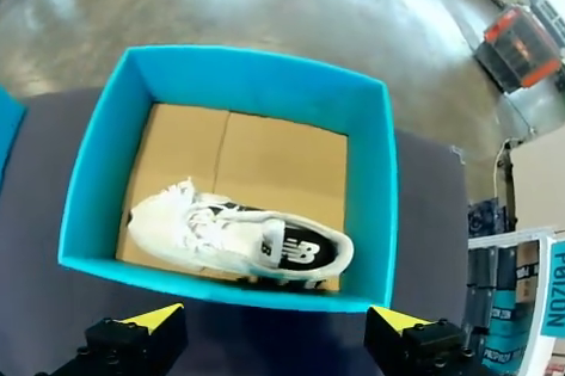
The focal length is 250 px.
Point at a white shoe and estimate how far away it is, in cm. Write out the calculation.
Location: (237, 241)
Edges: (228, 273), (250, 206)
Size in pixels = √((250 - 228)² + (273 - 206)²) = 71 px
Physical size ≈ 8.0 cm
Distance = focal length × physical size / size in pixels = 250 × 8.0 / 71 = 28.2 cm
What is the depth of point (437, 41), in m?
1.78
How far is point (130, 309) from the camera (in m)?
0.33
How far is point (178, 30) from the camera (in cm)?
131.7
